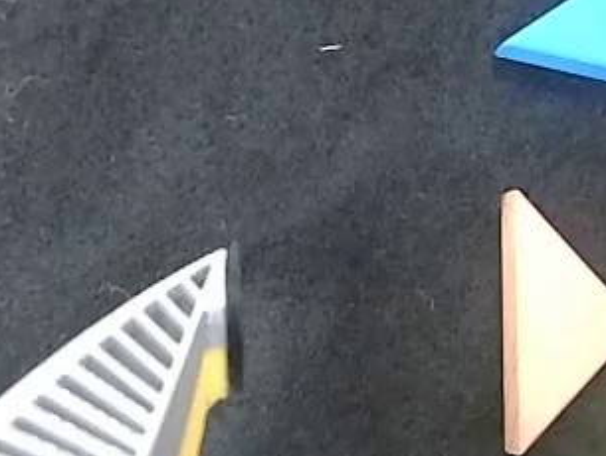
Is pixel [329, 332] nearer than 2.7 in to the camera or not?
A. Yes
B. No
B
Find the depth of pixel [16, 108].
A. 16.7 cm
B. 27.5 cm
A
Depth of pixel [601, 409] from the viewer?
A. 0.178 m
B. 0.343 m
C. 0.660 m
A
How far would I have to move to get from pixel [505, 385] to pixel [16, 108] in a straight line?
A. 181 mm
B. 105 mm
B
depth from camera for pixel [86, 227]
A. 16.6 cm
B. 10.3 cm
A
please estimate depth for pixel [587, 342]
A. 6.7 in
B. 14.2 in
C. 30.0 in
A
